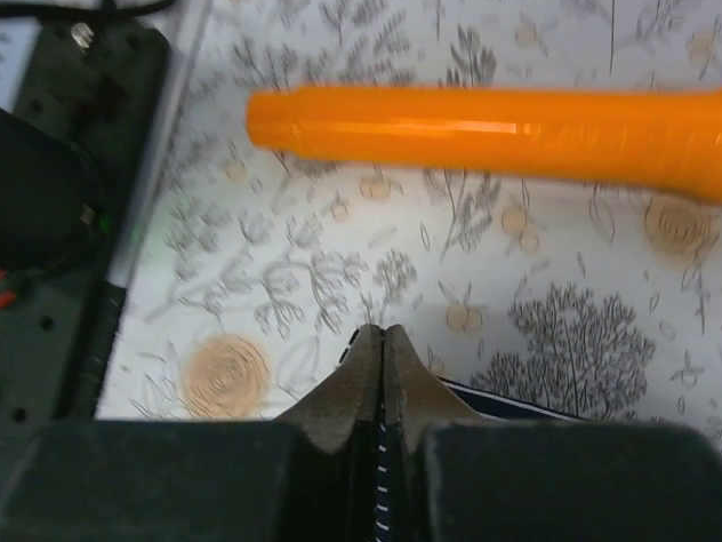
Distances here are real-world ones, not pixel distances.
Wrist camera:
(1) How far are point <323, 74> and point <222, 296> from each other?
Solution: About 11.5 cm apart.
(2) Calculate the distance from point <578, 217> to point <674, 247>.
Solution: roughly 4.0 cm
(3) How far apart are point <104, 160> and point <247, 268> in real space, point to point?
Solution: Around 8.5 cm, point to point.
